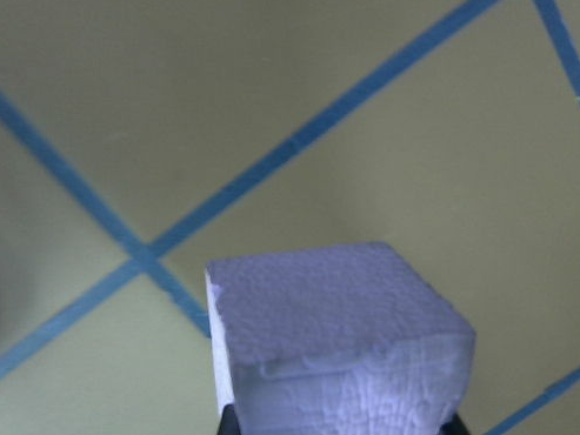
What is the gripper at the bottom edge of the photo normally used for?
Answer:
Grasping and holding objects
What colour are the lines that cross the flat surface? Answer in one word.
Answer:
Blue
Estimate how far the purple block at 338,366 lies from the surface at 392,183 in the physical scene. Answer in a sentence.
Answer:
The segment joining the surface at 392,183 and the purple block at 338,366 has a length of 18.3 cm.
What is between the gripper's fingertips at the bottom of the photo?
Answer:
A pale block is between the gripper's fingertips.
